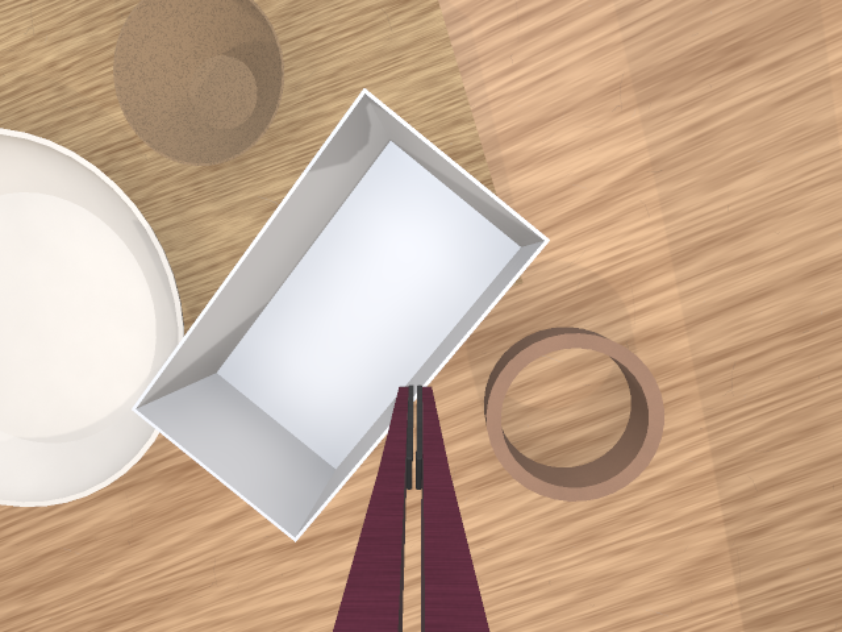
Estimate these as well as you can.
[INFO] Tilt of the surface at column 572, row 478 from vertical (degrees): 0°
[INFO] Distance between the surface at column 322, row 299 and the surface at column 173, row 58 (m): 0.152 meters
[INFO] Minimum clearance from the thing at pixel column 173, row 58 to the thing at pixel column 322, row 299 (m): 0.044 meters
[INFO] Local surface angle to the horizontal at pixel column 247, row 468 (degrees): 90°
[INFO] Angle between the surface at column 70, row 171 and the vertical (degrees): 54°
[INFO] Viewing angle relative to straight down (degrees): 8°
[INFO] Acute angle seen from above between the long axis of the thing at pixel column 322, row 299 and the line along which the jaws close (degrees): 52°
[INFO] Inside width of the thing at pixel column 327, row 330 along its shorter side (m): 0.093 meters
